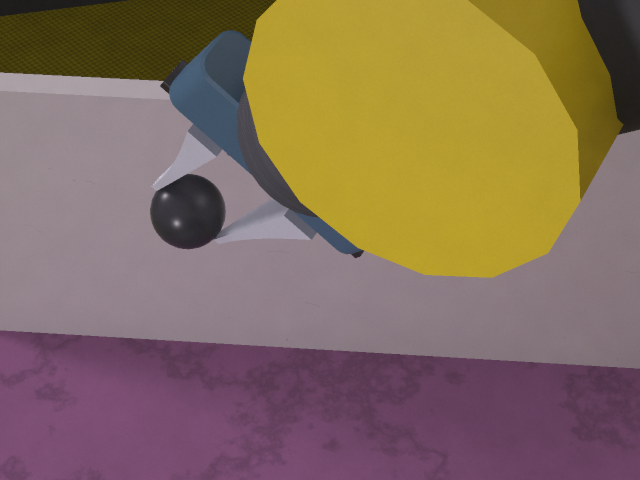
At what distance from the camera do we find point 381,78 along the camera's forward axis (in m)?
0.320

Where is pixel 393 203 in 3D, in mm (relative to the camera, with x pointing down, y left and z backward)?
(-11, -22, -350)

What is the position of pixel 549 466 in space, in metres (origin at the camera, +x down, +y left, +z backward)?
(0.174, -0.176, -0.894)

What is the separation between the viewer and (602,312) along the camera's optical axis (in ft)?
3.004

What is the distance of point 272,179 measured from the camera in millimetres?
447

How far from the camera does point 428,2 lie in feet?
0.971

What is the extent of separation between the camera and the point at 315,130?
1.136 feet

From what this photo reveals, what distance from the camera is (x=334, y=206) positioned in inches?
14.32

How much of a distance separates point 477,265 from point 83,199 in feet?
1.844

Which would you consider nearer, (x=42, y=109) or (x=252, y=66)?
(x=252, y=66)

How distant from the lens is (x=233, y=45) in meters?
0.467

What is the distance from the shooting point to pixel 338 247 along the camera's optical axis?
1.685 feet

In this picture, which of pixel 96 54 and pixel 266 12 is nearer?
pixel 266 12

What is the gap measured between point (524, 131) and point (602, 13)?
37mm

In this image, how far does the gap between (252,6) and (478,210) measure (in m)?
2.371

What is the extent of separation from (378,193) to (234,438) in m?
0.589

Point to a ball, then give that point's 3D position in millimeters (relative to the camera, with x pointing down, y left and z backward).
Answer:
(188, 212), at (-14, 67, -595)

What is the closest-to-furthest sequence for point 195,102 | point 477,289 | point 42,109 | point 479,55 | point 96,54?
1. point 479,55
2. point 195,102
3. point 42,109
4. point 477,289
5. point 96,54
